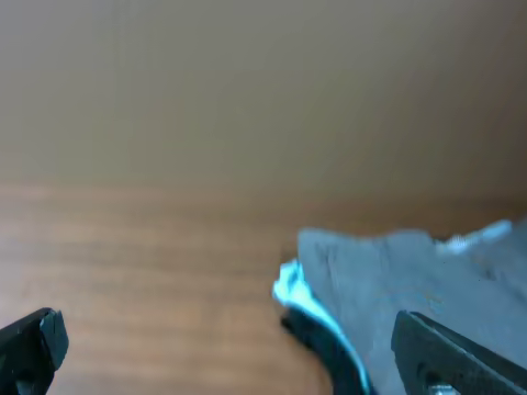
How far to the side of the end effector does the grey garment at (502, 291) lie? Answer in centimeters.
Right: 27.1 cm
Tell me the along-axis distance from the gripper's tips to the grey garment. Answer in centimeters.
21.1 cm
